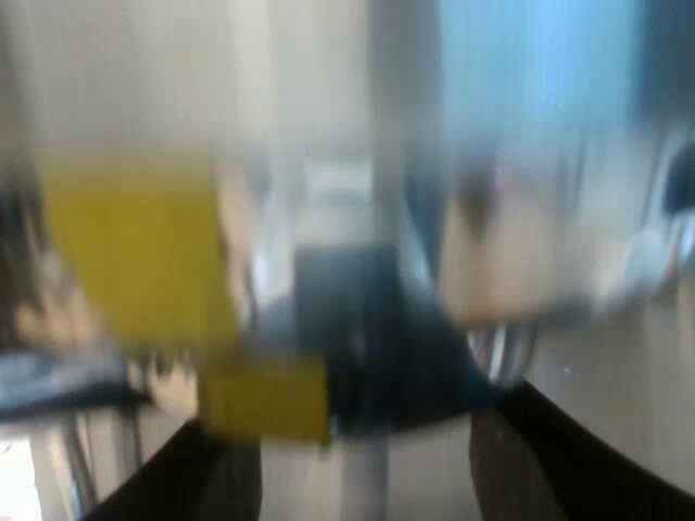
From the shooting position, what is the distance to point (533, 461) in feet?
0.287

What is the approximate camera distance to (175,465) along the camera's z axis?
0.287ft
